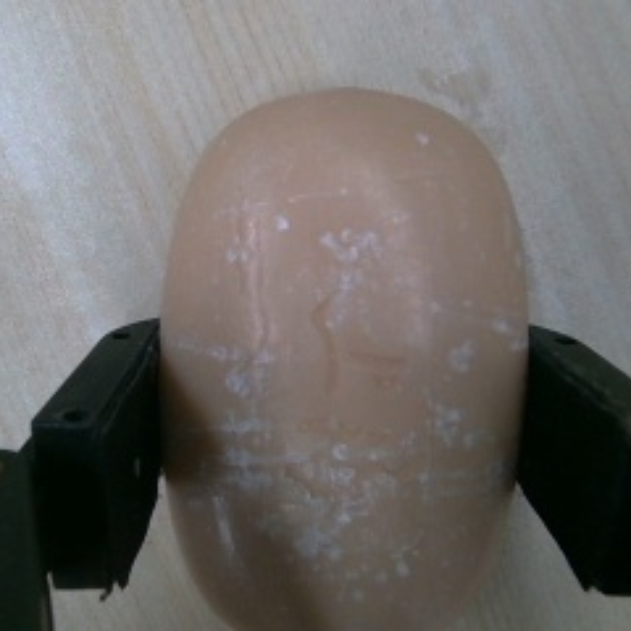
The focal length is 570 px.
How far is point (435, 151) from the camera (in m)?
0.074
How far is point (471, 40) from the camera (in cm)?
10.2
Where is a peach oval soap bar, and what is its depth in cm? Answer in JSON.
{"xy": [343, 374], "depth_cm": 6.9}
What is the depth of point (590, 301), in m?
0.107
